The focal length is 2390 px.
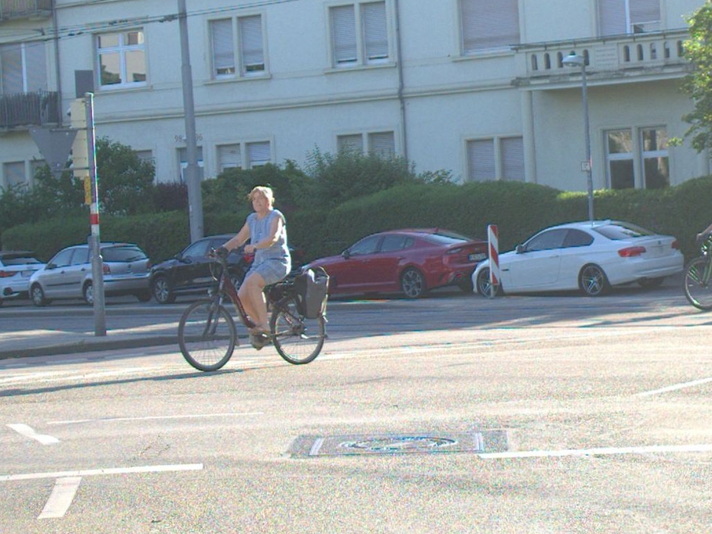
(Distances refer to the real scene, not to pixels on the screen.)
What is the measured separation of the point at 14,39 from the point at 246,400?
2475 inches

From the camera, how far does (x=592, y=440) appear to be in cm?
1419

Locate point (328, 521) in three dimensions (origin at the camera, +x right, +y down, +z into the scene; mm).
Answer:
(-129, 1179, 11151)

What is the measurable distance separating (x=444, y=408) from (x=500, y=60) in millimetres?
54370

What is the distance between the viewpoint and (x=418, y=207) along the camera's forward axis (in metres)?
53.5

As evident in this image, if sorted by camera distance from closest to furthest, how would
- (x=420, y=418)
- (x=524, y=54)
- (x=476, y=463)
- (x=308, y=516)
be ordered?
(x=308, y=516)
(x=476, y=463)
(x=420, y=418)
(x=524, y=54)

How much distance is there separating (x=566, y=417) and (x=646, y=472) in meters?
3.03

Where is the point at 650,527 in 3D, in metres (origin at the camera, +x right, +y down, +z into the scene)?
(1.33, 1.17, 10.84)

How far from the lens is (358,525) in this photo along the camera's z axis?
1103 centimetres

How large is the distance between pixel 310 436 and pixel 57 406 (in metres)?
3.80

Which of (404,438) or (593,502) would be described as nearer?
(593,502)

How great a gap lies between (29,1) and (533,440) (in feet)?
214

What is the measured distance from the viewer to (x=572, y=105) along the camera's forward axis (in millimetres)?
69269

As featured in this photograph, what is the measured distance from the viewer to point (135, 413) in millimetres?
17155

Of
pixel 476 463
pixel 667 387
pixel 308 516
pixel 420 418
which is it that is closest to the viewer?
pixel 308 516

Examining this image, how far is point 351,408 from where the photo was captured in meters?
17.0

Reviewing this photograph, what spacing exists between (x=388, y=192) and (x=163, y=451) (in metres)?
41.4

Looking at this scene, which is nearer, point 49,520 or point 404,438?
point 49,520

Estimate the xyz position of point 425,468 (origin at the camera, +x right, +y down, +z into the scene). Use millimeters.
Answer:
(376, 1092, 13017)

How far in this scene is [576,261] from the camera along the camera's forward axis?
45.4 metres

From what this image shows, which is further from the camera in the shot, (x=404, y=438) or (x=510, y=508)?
(x=404, y=438)

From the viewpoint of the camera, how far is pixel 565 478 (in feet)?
40.4

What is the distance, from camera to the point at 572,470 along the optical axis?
12681mm
